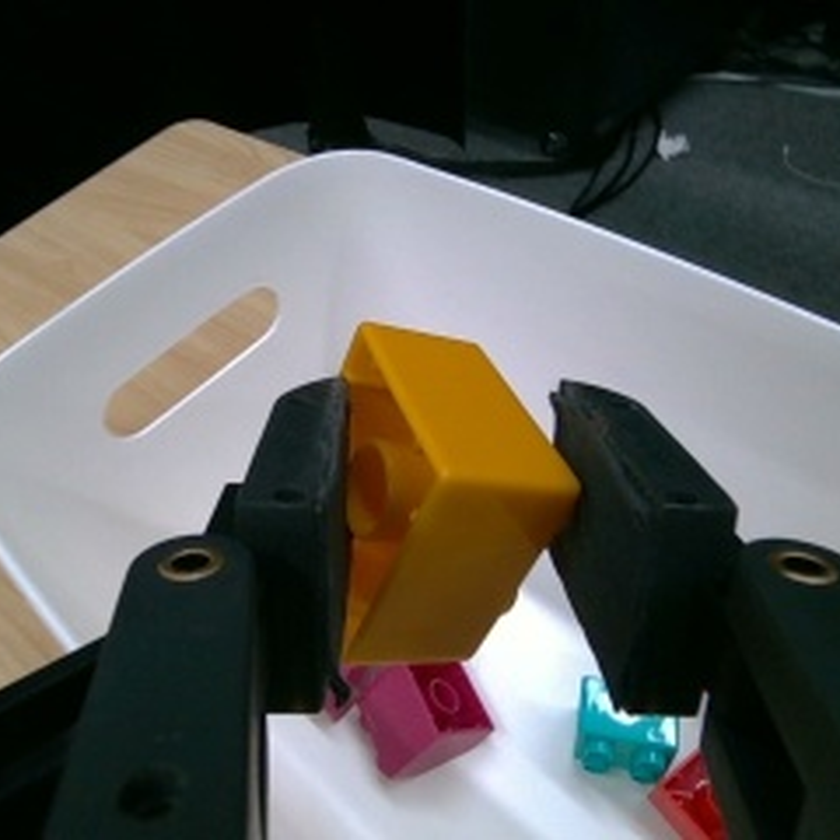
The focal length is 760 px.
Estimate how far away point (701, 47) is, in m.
1.69
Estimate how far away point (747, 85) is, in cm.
172.5
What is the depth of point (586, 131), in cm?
148.9
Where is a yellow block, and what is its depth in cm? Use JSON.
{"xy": [460, 481], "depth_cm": 8.8}
